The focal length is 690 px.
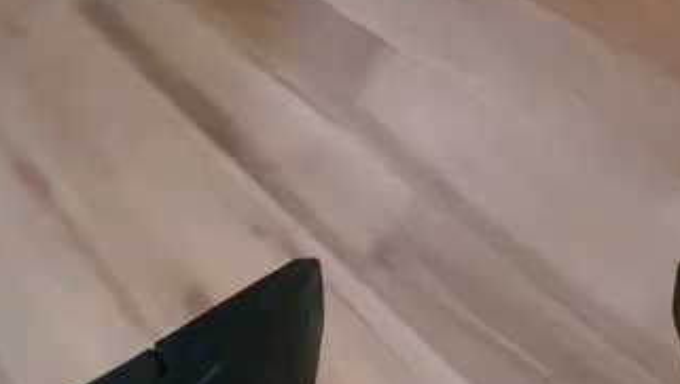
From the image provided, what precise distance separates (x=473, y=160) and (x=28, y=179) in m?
0.30

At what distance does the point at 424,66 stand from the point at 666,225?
0.12 meters

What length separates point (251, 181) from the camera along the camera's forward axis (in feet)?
1.12

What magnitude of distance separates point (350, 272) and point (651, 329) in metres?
0.13

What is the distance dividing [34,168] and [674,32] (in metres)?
0.38

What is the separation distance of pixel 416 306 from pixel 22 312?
26.7 cm

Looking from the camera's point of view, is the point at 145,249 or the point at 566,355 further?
the point at 145,249

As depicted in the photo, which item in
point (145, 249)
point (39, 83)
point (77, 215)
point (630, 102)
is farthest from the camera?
point (39, 83)

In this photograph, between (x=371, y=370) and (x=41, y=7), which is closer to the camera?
(x=371, y=370)

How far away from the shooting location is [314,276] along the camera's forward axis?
0.10 m

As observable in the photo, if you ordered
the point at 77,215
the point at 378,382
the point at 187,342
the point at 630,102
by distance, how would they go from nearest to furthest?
the point at 187,342 → the point at 630,102 → the point at 378,382 → the point at 77,215

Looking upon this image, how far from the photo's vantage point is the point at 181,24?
39.3cm

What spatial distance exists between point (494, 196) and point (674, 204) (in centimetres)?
6.8

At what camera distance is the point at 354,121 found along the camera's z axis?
30.8 cm

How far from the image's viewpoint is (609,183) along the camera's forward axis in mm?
234

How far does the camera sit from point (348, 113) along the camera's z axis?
12.23 inches

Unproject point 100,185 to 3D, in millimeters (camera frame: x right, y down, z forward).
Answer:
(-132, -4, 410)

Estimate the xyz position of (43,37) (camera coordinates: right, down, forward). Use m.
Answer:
(-0.189, -0.101, 0.475)

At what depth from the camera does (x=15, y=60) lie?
0.49m

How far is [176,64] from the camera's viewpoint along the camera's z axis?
1.278 ft

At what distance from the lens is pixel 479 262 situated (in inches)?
10.24

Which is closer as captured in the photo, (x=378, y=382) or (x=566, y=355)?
(x=566, y=355)

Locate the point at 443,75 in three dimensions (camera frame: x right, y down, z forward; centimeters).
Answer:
(4.4, -4.9, 28.3)
